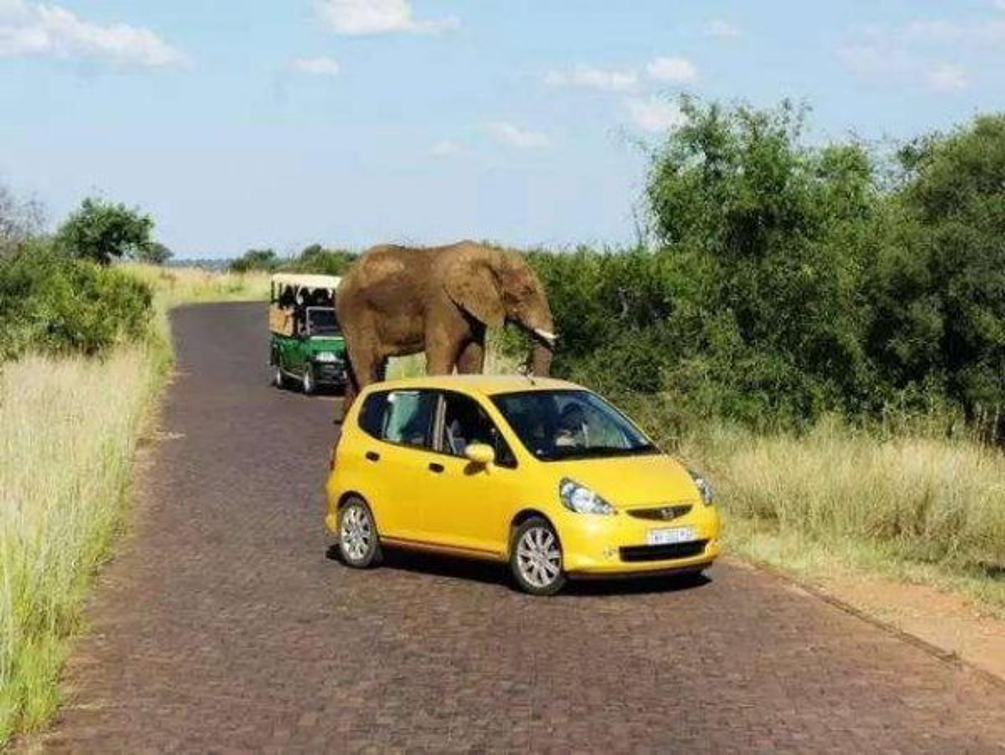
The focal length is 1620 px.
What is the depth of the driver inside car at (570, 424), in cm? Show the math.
Opposite edges: (572, 401), (572, 447)
Physical span: about 37.8 cm
Span in pixels = 447 - 401 = 46 px
Depth = focal length * physical span / span in pixels = 1620 * 37.8 / 46 = 1331.2 cm
